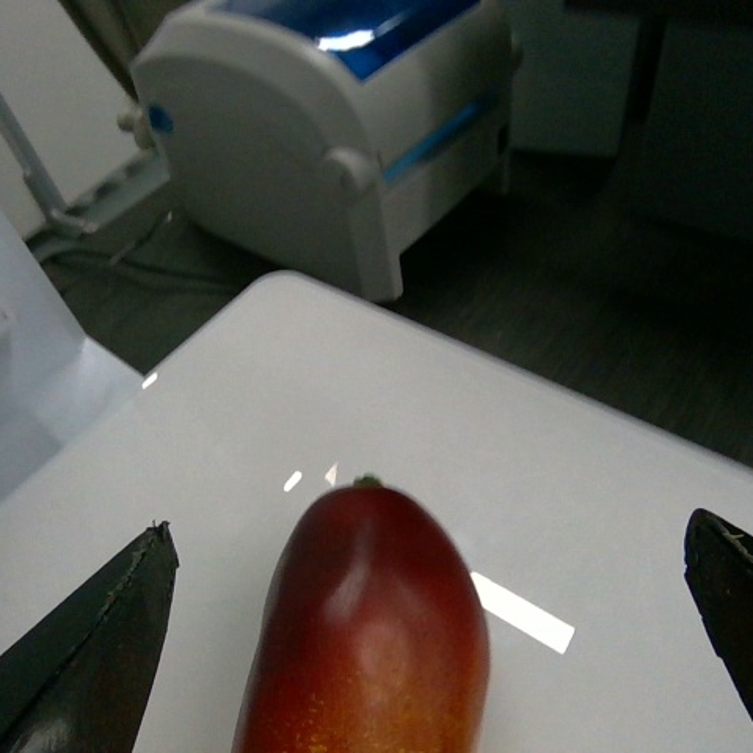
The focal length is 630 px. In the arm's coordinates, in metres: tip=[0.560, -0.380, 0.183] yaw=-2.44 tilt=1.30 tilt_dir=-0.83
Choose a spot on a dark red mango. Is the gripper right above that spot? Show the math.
Dark red mango: at (374, 650)
Where the gripper would land: (455, 682)
Error right in the picture ≈ -0.018 m
Error up in the picture ≈ 0.006 m
Picture right, in the arm's axes = (cos(yaw), sin(yaw)) = (cos(-2.44), sin(-2.44)) = (-0.764, -0.645)
Picture up, in the arm's axes = (-sin(yaw), cos(yaw)) = (0.645, -0.764)
Move = error right × picture right + error up × picture up = -0.018 × (-0.764, -0.645) + 0.006 × (0.645, -0.764) = (0.018, 0.007) m
Target = tip + move = (0.560, -0.380) + (0.018, 0.007) = (0.578, -0.373) m
Distance to move = √(0.018² + 0.007²) = 0.019 m
Lined up (within 0.02 m)? 0.019 < 0.02, so yes
